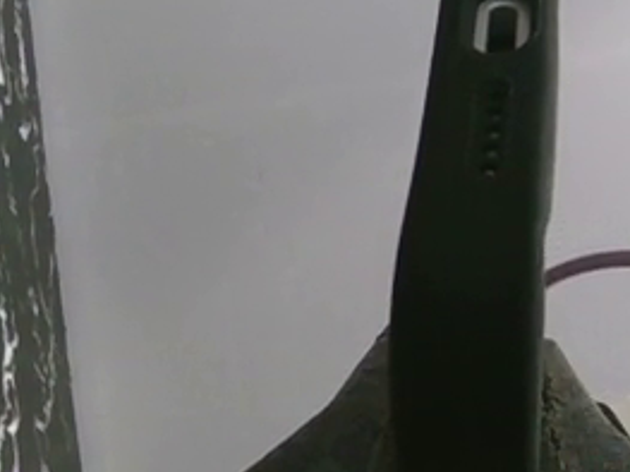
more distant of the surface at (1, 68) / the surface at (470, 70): The surface at (1, 68)
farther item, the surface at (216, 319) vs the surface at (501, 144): The surface at (216, 319)
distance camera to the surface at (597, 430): 10 cm
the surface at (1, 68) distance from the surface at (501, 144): 72 cm
